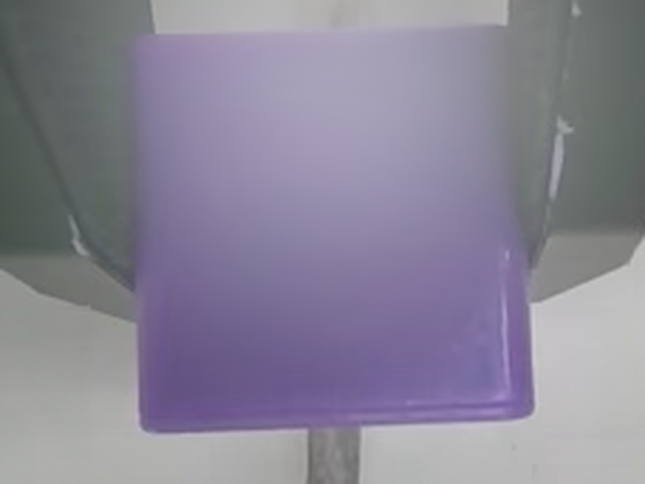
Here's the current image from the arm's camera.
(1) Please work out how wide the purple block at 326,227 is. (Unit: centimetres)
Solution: About 2.7 cm.
